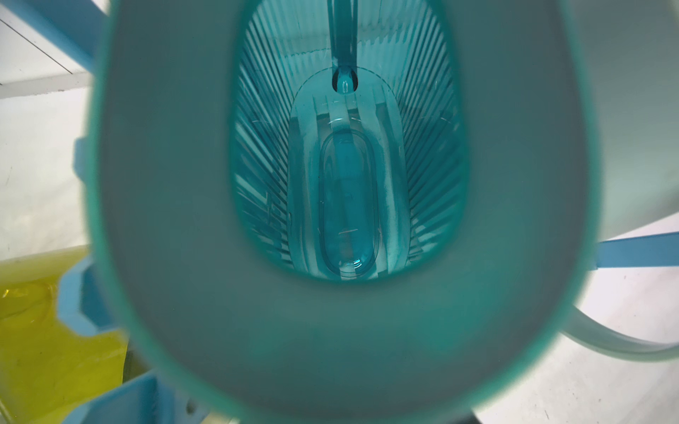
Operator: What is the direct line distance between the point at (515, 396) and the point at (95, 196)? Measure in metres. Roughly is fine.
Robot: 0.28 metres
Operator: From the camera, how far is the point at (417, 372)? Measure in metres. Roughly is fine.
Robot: 0.05 metres
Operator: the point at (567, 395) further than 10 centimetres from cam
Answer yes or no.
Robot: yes
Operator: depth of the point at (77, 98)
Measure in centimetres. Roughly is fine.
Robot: 25 centimetres
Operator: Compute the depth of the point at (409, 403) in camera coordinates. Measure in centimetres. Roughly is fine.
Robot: 4 centimetres
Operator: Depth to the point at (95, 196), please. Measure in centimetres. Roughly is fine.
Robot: 5 centimetres
